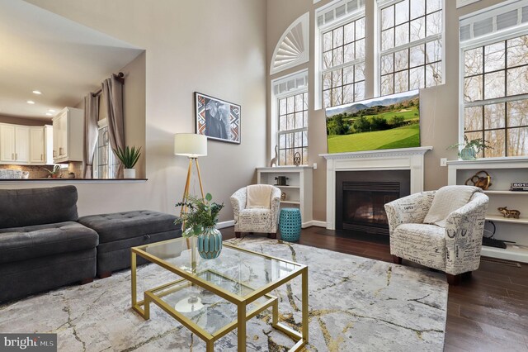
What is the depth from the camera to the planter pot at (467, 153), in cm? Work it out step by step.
Opposite edges: (459, 153), (476, 153)
Real size parallel to the image plane ~ 22.6 cm
Apparent size = 476 - 459 = 17 px
Focal length ~ 240 px
Distance from the camera = focal length * real size / apparent size = 240 * 22.6 / 17 = 319.1 cm
